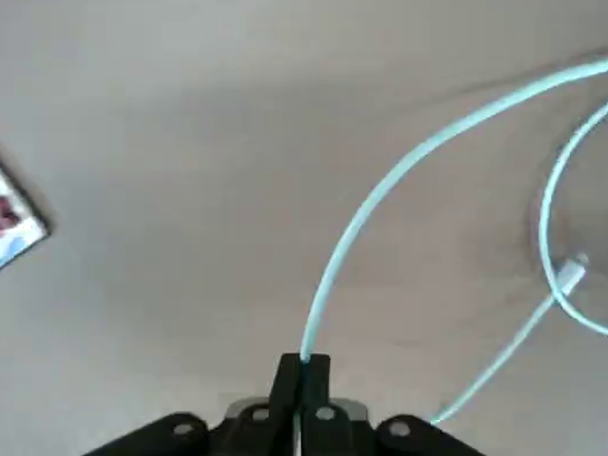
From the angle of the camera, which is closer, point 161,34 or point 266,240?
point 161,34

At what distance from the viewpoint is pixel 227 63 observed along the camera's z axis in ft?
0.876

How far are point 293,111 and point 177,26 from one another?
0.085m

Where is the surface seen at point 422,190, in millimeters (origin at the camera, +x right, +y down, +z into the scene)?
(68, -22, 256)

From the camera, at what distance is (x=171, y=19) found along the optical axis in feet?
0.879

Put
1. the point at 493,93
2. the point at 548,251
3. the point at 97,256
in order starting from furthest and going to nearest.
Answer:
the point at 97,256 > the point at 548,251 > the point at 493,93

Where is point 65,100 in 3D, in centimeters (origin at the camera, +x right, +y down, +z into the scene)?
(-16.7, -9.0, 32.4)

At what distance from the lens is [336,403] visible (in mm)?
111

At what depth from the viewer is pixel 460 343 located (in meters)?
0.291

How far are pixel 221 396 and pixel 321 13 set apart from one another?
328 millimetres

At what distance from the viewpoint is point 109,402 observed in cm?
48.4

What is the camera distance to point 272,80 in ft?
0.857

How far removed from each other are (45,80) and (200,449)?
1.048ft

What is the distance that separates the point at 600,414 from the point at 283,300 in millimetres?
224

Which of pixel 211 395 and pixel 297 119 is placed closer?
pixel 297 119

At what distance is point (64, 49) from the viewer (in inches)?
12.04

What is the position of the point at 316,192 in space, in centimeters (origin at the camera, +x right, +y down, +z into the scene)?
(0.8, -2.2, 28.2)

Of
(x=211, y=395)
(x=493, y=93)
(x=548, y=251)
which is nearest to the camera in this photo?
(x=493, y=93)

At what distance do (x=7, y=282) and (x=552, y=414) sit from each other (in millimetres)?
488

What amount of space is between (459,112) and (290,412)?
0.178 metres

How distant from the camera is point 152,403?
0.455 meters

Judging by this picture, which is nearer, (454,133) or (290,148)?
(454,133)

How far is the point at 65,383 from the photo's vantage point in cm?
49.9
